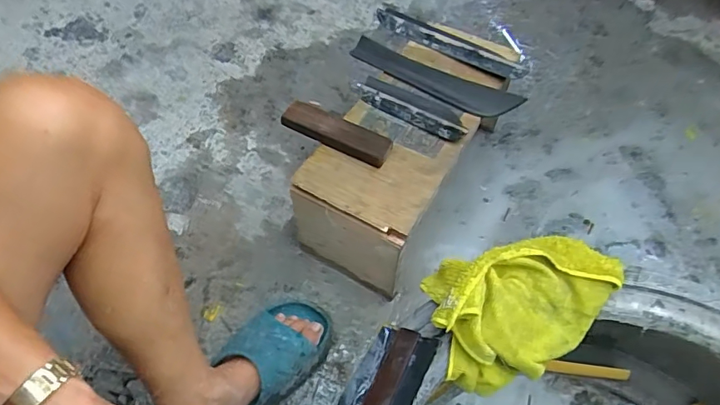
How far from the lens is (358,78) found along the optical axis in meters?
1.006

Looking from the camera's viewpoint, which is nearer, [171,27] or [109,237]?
[109,237]

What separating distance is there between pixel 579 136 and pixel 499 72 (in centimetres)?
28.3

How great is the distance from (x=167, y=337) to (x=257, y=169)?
44.3 cm

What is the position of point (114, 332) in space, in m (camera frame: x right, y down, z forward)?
(-0.236, 0.125, 0.469)

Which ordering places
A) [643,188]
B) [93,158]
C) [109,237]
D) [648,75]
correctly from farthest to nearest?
[648,75] → [643,188] → [109,237] → [93,158]

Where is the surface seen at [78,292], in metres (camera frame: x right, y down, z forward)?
(-0.257, 0.082, 0.445)

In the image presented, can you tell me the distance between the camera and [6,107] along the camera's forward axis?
35.3 centimetres

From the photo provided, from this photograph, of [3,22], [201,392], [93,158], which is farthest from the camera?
[3,22]

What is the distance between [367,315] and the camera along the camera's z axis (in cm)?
74.3

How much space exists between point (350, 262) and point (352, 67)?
469 mm

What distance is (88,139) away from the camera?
0.380m

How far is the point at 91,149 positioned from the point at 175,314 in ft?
0.656

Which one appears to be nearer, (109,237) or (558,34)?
(109,237)

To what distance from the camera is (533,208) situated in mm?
836

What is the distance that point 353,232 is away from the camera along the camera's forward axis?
652 mm

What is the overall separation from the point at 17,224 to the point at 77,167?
59 mm

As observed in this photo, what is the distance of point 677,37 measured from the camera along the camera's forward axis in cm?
106.7

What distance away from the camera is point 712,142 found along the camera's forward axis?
0.900m

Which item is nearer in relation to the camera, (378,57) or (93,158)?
(93,158)

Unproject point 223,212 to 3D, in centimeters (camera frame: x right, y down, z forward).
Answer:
(-23.8, 1.7, 84.7)

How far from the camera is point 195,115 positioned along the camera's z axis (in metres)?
0.975

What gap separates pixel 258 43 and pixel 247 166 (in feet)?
1.156
